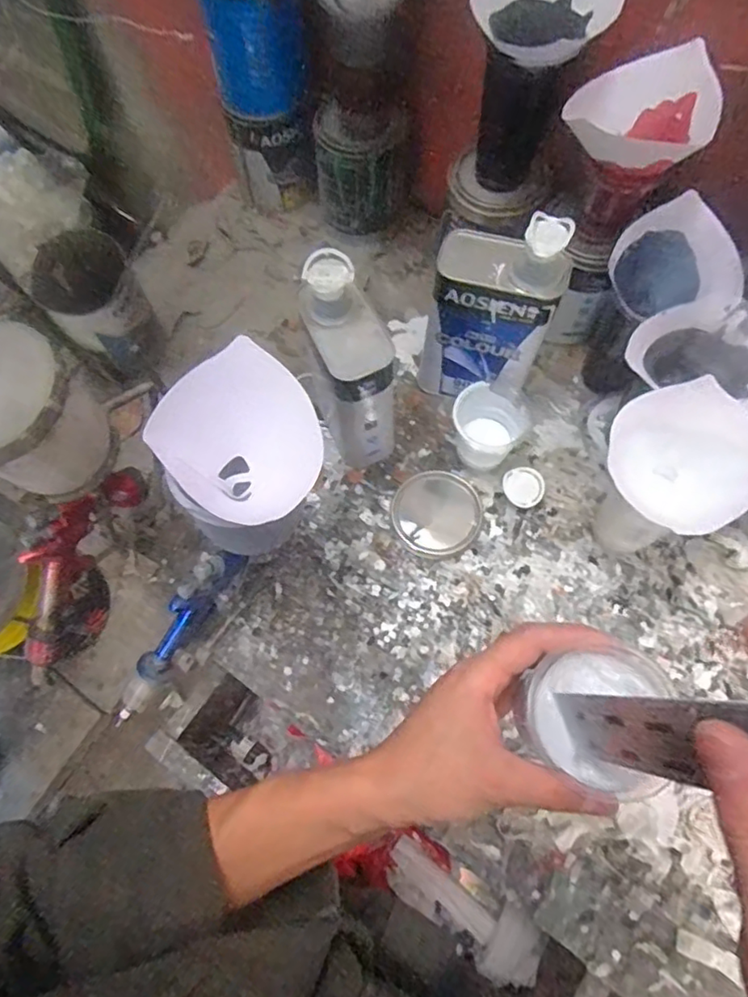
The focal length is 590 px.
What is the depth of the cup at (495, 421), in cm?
61.8
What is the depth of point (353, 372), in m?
0.549
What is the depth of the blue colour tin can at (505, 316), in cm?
59.2
